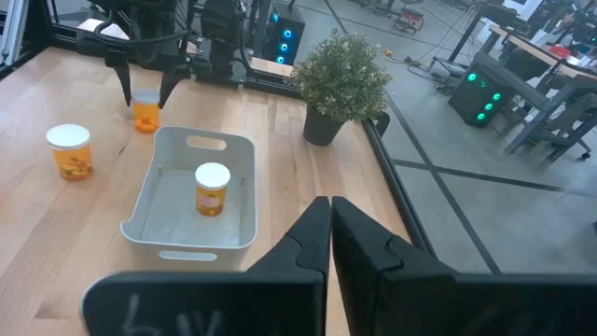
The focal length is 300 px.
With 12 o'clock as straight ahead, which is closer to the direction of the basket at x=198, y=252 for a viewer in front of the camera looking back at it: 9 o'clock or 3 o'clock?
3 o'clock
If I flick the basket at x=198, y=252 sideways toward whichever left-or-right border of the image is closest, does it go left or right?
Left
